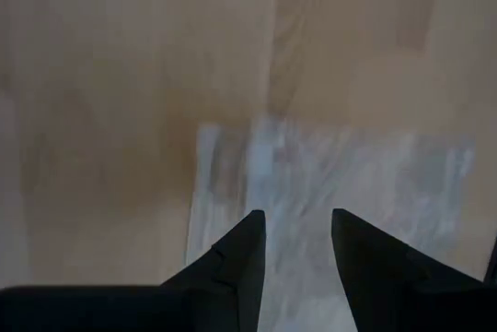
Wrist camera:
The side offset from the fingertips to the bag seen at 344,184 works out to 1 in right.
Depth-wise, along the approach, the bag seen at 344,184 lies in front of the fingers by 2 in.
